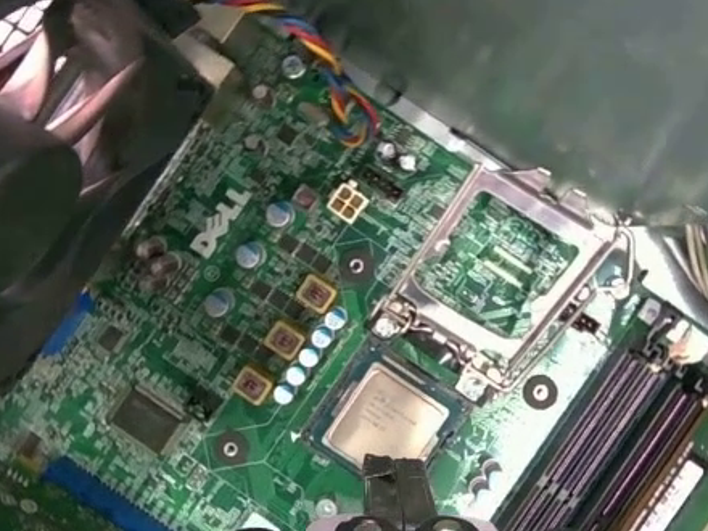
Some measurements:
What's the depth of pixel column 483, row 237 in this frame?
Approximately 215 mm.

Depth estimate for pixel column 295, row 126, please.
Close to 215 mm.

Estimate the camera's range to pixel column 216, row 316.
Around 208 mm.

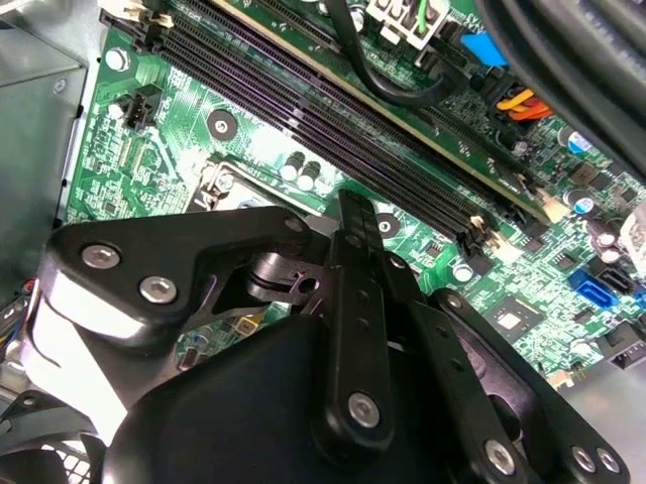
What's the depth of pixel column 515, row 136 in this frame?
Approximately 127 mm.

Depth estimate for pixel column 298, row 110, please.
Close to 140 mm.

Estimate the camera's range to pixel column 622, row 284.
Around 150 mm.

